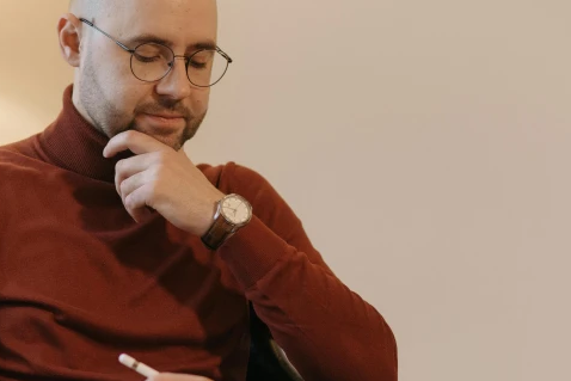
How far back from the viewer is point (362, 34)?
243 cm

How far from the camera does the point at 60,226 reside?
1641 millimetres

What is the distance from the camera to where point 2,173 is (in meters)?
1.66

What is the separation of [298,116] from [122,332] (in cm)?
95

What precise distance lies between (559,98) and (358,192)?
0.47 meters

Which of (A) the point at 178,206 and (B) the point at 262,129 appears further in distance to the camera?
(B) the point at 262,129

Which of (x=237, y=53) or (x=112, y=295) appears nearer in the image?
(x=112, y=295)

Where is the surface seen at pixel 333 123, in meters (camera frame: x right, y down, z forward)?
(0.11, -0.15, 2.45)

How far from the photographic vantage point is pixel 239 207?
1.59 meters

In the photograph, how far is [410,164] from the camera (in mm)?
2445

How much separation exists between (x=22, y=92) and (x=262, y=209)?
896 millimetres

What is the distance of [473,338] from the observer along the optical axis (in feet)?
8.09

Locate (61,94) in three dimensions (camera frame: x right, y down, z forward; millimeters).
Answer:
(-494, -211, 2482)

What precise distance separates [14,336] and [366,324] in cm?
50

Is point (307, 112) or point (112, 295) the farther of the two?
point (307, 112)

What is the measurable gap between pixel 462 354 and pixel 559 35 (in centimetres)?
72

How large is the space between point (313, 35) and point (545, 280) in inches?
28.7

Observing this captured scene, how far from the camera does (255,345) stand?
1.79 meters

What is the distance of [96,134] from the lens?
1698mm

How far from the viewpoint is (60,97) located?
2.48 meters

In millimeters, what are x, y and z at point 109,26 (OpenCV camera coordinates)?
(-263, -244, 1678)
